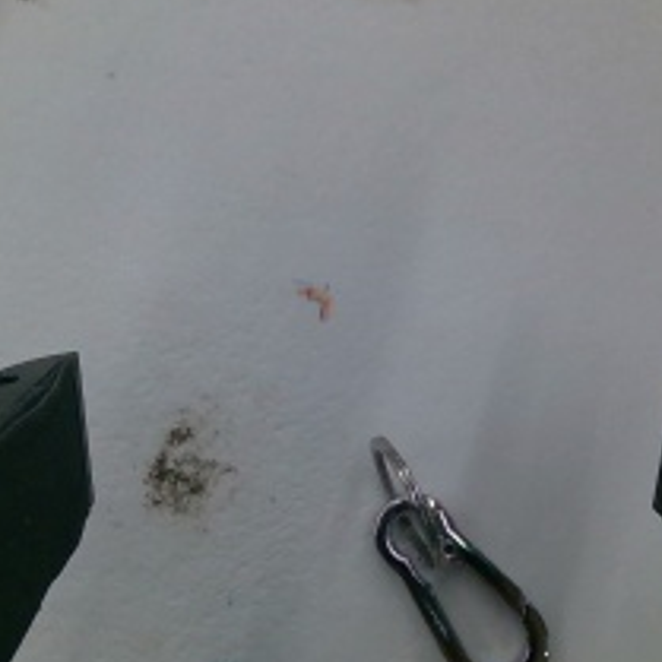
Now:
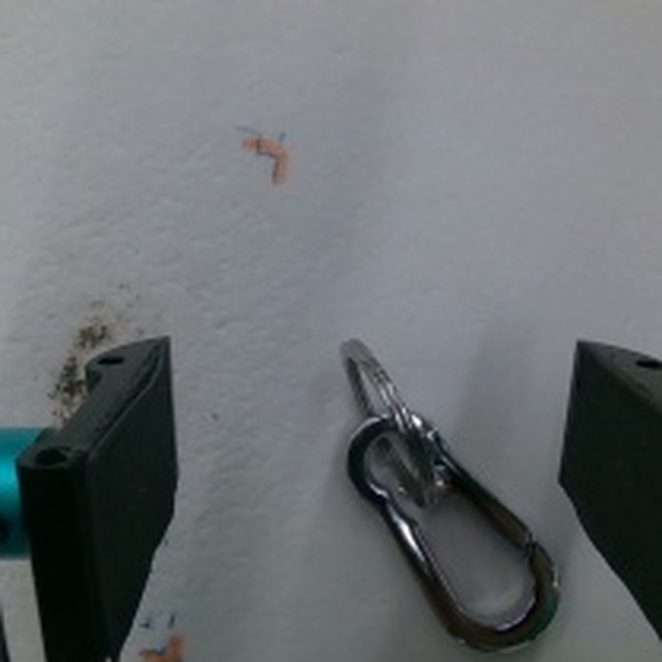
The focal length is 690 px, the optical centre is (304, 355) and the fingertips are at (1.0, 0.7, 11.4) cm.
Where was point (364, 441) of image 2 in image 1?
[388, 518]
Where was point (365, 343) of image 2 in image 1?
[388, 438]
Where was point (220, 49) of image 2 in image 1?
[282, 224]
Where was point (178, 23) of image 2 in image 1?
[252, 206]
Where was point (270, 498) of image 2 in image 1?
[315, 566]
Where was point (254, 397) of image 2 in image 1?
[304, 484]
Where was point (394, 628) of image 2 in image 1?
out of view
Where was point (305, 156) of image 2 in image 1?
[345, 300]
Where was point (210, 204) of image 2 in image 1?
[272, 336]
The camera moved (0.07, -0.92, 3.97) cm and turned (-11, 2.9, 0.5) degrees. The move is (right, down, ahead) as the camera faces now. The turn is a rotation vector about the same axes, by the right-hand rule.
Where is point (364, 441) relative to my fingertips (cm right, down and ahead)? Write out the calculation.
Match in image 1: (388, 518)
Lens distortion: small
Without the rotation = (388, 518) rotated by (11, -2.9, -0.5) degrees = (352, 382)
Disparity in y = 382 - 441 = -59 px
Pixels from centre = 382 - 355 = 27 px
Depth = (focal length * move down - pixels from centre * move ahead) / disparity = (690 * (-0.92) - 27 * 3.97) / (-59) = (-634.8 - 107.19) / (-59) = -741.99 / (-59) = 12.6 cm
Right of the camera = (x - centre x) * depth / focal length = (364 - 304) * 12.6 / 690 = 1.1 cm
Down from the camera = (y - centre y) * depth / focal length = (441 - 355) * 12.6 / 690 = 1.6 cm
Offset = (right, down, depth) - fingertips = (1.1, 1.6, 12.6) - (1.0, 0.7, 11.4) = (0.1, 0.9, 1.2) cm
Between the fingers? maybe
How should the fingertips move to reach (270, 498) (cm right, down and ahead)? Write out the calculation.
Match in image 1: (315, 566)
Lens distortion: small
Without the rotation = (315, 566) rotated by (11, -2.9, -0.5) degrees = (281, 428)
Disparity in y = 428 - 498 = -70 px
Pixels from centre = 428 - 355 = 73 px
Depth = (focal length * move down - pixels from centre * move ahead) / disparity = (690 * (-0.92) - 73 * 3.97) / (-70) = (-634.8 - 289.81) / (-70) = -924.61 / (-70) = 13.2 cm
Right of the camera = (x - centre x) * depth / focal length = (270 - 304) * 13.2 / 690 = -0.7 cm
Down from the camera = (y - centre y) * depth / focal length = (498 - 355) * 13.2 / 690 = 2.7 cm
Offset = (right, down, depth) - fingertips = (-0.7, 2.7, 13.2) - (1.0, 0.7, 11.4) = (-1.7, 2.0, 1.8) cm
Between the fingers? no
